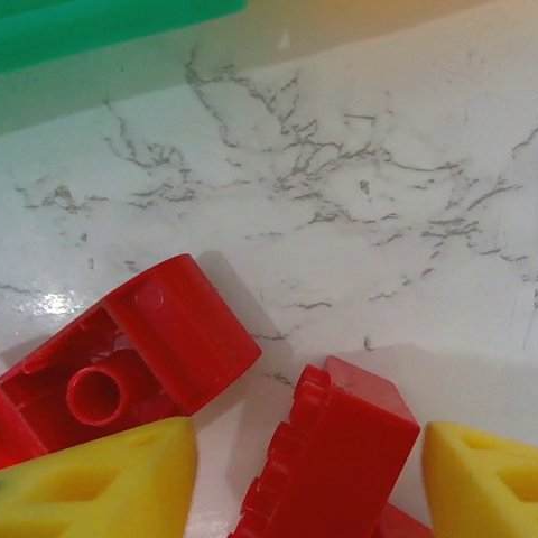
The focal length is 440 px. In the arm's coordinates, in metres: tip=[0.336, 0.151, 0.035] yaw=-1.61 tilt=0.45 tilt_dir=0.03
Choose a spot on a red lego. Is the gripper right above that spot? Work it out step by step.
Red lego: at (339, 453)
Going straight down, the gripper lands at: (310, 442)
Gap right in the image ≈ 0.005 m
Gap up in the image ≈ 0.000 m
Image right, in the arm's axes = (cos(yaw), sin(yaw)) = (cos(-1.61), sin(-1.61)) = (-0.039, -0.999)
Image up, in the arm's axes = (-sin(yaw), cos(yaw)) = (0.999, -0.039)
Move = gap right × image right + gap up × image up = 0.005 × (-0.039, -0.999) + 0.000 × (0.999, -0.039) = (0.000, -0.005) m
Target = tip + move = (0.336, 0.151) + (0.000, -0.005) = (0.336, 0.146) m
Distance to move = √(0.000² + (-0.005)²) = 0.005 m
Lined up (within 0.02 m)? 0.005 < 0.02, so yes
